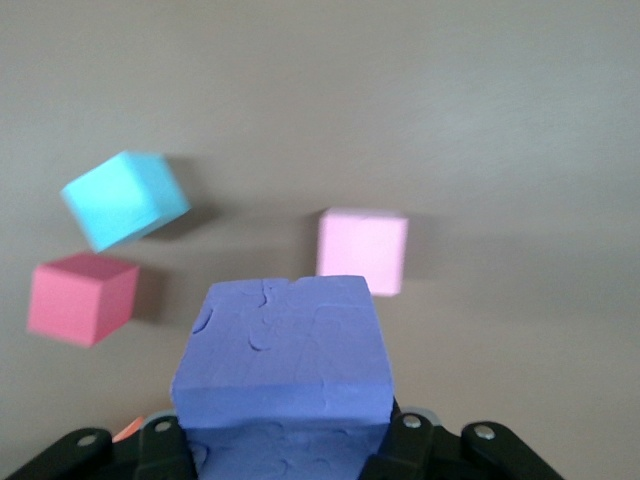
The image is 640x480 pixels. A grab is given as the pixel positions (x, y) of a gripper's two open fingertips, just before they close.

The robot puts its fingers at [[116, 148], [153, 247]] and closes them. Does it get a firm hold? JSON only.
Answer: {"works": true}

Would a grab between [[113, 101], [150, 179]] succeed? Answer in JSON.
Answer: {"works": false, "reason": "finger_hits_object"}

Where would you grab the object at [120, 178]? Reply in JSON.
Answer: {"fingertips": [[109, 154], [152, 246]]}

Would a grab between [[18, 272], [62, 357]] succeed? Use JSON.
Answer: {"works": false, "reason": "slips"}

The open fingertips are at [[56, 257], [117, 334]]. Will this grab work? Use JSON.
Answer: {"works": true}

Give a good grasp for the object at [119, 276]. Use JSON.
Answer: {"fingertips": [[62, 253], [112, 337]]}

